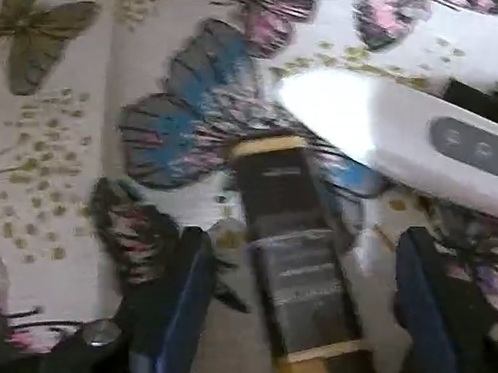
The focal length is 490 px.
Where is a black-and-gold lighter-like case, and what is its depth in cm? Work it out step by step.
Location: (310, 280)
Opposite edges: (252, 286), (341, 262)
Span in pixels = √((341 − 252)² + (286 − 262)²) = 92 px
Real span ≈ 2.3 cm
Distance = focal length × real span ÷ span in pixels = 490 × 2.3 ÷ 92 = 12.2 cm
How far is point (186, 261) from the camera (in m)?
0.100
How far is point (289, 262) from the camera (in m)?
0.121
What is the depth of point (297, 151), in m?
0.145
